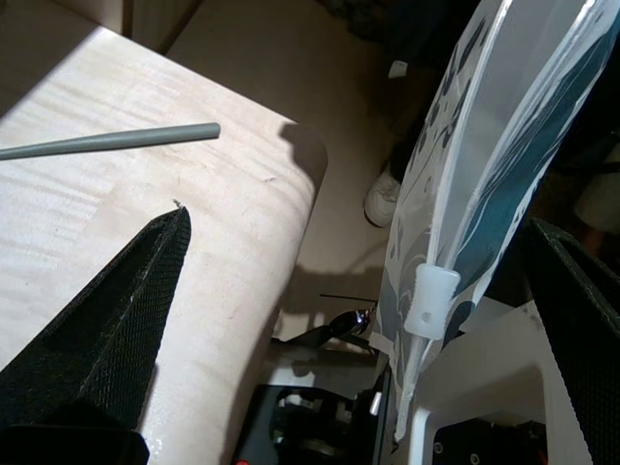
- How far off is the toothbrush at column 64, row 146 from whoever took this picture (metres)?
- I'd say 0.277 metres.
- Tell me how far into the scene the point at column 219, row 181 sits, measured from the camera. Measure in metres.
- Its depth is about 0.313 metres.
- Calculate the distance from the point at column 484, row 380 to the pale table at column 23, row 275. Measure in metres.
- They're about 0.277 metres apart.
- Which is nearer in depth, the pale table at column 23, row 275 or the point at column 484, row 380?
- The pale table at column 23, row 275 is in front.
